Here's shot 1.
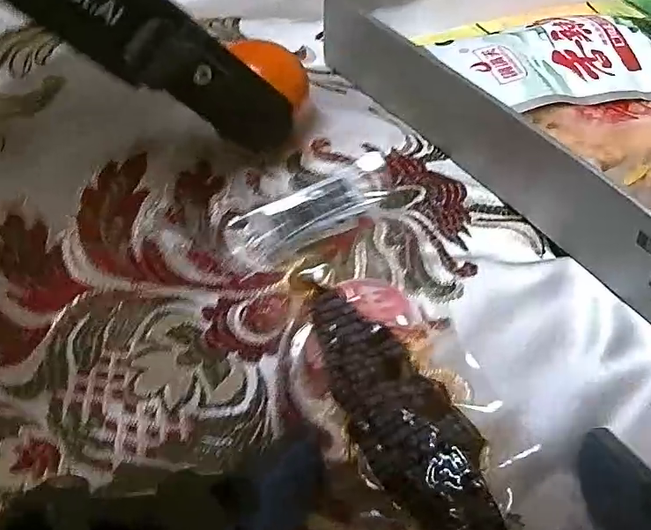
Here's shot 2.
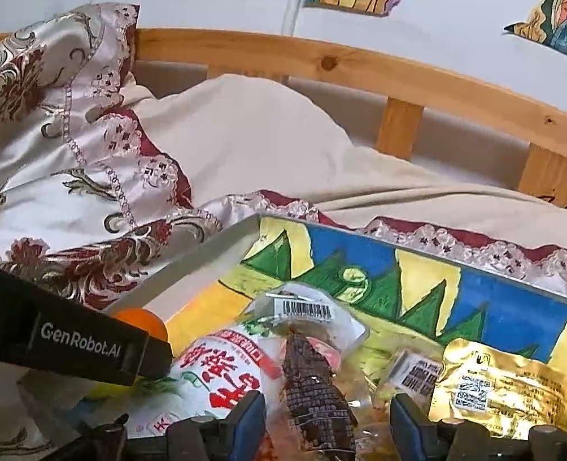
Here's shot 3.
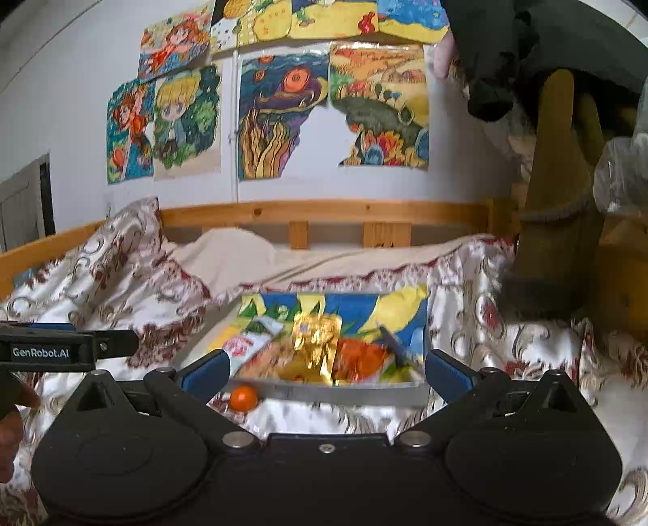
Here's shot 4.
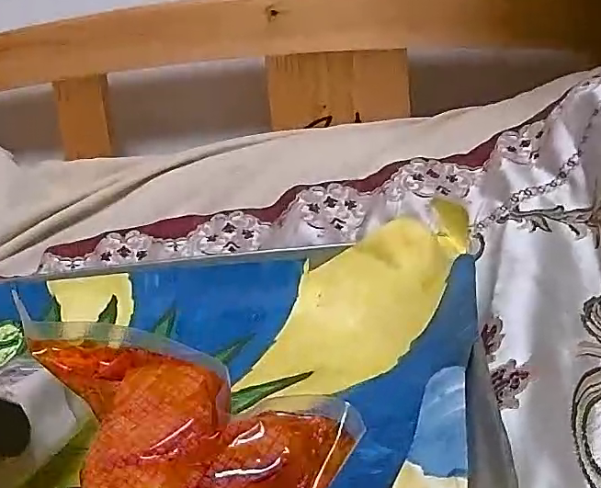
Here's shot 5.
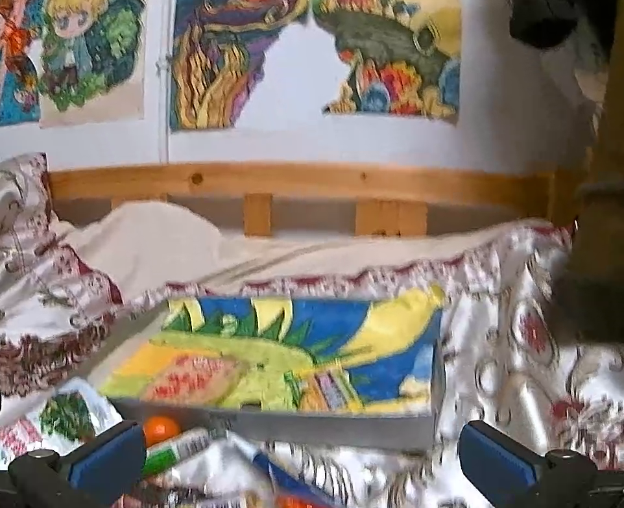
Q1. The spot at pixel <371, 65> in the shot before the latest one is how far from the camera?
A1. About 22.0 inches from the camera.

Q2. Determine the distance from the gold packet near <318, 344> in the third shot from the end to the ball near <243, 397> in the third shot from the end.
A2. Roughly 4.4 inches in a straight line.

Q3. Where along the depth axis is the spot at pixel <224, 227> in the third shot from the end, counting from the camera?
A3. Close to 30.7 inches.

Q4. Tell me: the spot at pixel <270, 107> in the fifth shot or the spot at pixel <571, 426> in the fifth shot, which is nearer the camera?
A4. The spot at pixel <571, 426> in the fifth shot is in front.

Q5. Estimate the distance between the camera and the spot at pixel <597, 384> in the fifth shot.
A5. Somewhere near 14.3 inches.

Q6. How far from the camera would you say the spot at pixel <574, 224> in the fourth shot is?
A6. Its depth is about 13.8 inches.

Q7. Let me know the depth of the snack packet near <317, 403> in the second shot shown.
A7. Looks like 5.4 inches.

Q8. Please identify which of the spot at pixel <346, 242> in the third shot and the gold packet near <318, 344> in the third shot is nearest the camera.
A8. It's the gold packet near <318, 344> in the third shot.

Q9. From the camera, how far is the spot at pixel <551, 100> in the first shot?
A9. The camera is 8.4 inches from the spot at pixel <551, 100> in the first shot.

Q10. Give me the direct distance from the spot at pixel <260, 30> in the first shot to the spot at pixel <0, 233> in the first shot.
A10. I get 5.8 inches.

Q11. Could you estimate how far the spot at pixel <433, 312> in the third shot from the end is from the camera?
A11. It's about 18.7 inches away.

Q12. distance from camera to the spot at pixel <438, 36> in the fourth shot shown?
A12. Approximately 21.6 inches.

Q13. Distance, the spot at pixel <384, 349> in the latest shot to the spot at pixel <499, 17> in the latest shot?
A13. Around 24.8 inches.

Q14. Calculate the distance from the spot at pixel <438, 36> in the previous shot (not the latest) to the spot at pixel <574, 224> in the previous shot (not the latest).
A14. ~10.1 inches

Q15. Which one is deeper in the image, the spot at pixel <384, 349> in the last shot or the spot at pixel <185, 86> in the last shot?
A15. The spot at pixel <185, 86> in the last shot is farther.

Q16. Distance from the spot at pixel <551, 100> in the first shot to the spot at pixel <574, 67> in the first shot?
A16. I get 1.0 inches.

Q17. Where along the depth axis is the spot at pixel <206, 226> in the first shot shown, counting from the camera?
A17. Depth: 7.7 inches.

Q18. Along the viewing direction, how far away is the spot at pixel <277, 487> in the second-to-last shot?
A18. That's 4.7 inches.

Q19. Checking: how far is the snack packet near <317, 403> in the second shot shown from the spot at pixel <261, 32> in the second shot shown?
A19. Somewhere around 23.2 inches.

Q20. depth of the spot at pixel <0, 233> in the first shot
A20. I'd estimate 7.6 inches.

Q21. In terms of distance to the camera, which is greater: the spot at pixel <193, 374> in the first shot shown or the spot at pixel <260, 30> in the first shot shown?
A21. It's the spot at pixel <260, 30> in the first shot shown.

